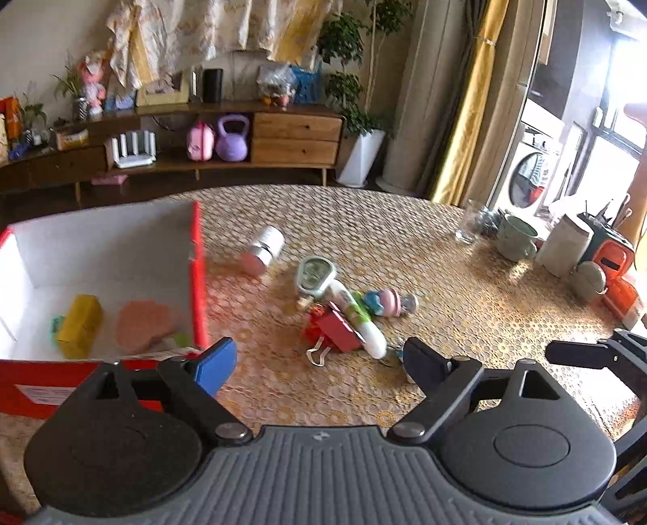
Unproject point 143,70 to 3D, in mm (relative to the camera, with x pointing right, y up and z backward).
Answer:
(-997, 1117, -1208)

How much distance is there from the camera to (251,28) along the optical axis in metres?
1.253

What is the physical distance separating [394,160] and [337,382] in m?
1.823

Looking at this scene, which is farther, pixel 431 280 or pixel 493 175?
pixel 493 175

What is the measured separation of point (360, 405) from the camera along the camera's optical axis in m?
0.271

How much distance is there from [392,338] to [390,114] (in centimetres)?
182.5

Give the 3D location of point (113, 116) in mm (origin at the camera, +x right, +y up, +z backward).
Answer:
(-1163, 857, -1242)

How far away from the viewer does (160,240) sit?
1.072 feet

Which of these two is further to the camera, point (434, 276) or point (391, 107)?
point (391, 107)

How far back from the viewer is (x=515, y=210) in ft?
6.200

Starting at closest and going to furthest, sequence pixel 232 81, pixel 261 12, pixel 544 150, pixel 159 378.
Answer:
pixel 159 378 < pixel 261 12 < pixel 232 81 < pixel 544 150

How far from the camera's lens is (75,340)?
223 millimetres

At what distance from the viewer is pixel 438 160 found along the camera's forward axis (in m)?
1.662

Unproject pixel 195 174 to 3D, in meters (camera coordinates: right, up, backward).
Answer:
(-0.775, 0.585, -1.694)

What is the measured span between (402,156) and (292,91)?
79.4 cm

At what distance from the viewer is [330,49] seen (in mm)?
1375

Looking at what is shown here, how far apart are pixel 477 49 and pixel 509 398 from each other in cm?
186.6

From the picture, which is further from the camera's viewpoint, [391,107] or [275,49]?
[391,107]

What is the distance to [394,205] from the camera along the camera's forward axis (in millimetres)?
643

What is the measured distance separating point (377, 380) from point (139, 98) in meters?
1.915

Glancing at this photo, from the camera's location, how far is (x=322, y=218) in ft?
1.785

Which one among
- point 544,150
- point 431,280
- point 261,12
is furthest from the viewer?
point 544,150

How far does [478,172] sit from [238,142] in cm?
143.4
